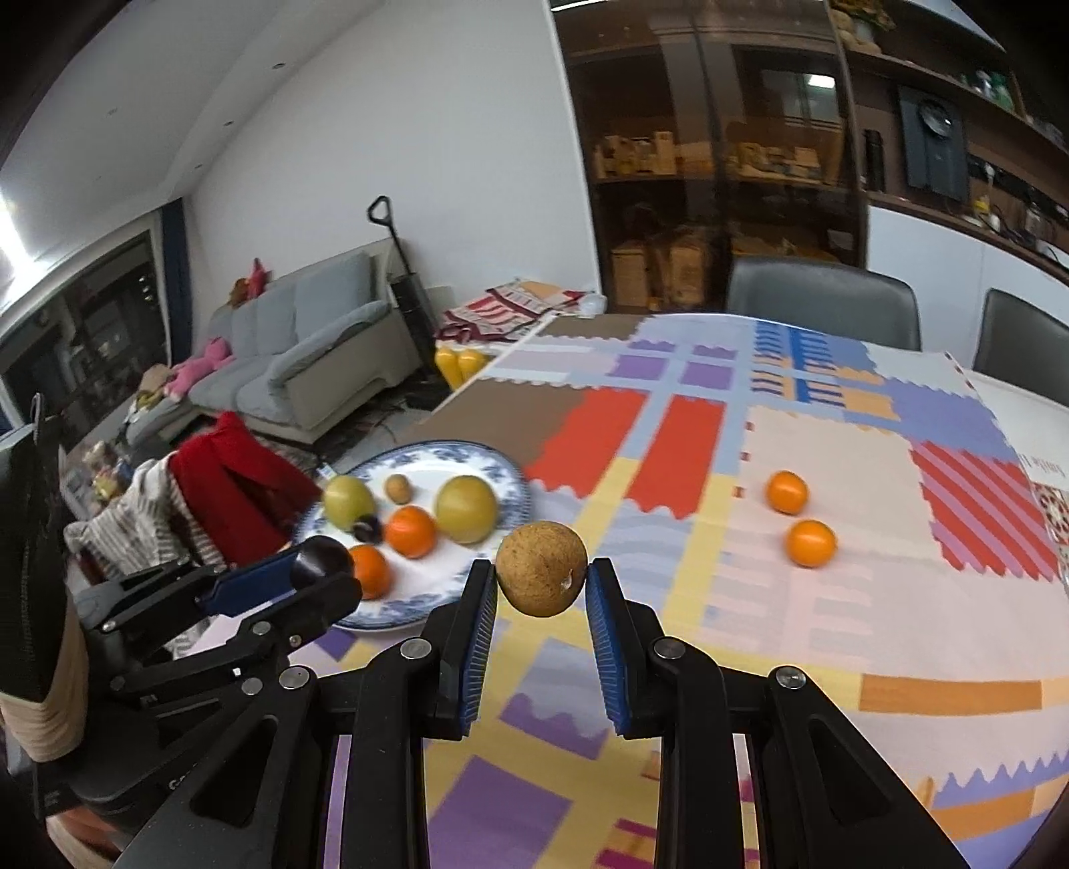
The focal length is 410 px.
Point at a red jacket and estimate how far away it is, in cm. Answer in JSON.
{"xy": [242, 493], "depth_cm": 45.8}
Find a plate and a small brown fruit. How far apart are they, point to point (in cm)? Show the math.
Plate: pixel (432, 580), depth ≈ 28.0 cm
Small brown fruit: pixel (540, 565), depth ≈ 11.0 cm
Difference across the image ≈ 9.6 cm
Depth difference = 28.0 - 11.0 = 17.0 cm
Straight-line distance = sqrt(difference across the image^2 + depth difference^2) = sqrt(9.6^2 + 17.0^2) = 19.5 cm
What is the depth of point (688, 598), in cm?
24.1
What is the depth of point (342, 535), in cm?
33.5
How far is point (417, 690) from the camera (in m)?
0.07
